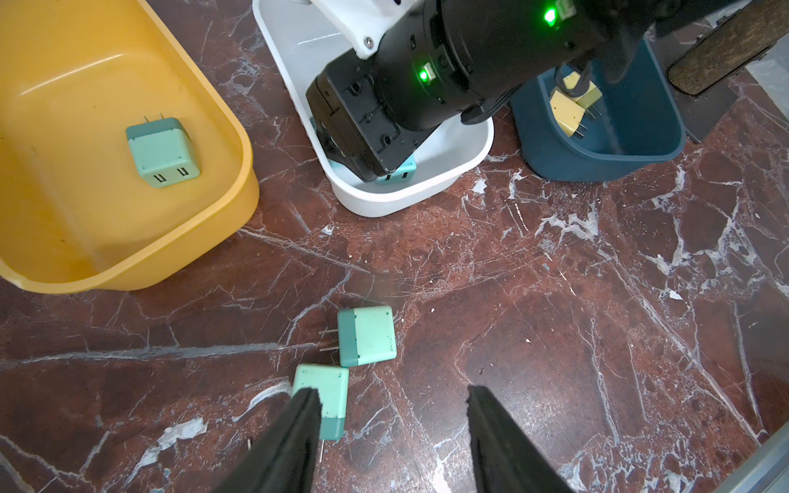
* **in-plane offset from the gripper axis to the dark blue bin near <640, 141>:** right 29.8 cm / up 4.3 cm
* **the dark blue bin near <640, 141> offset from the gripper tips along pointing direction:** 28.6 cm
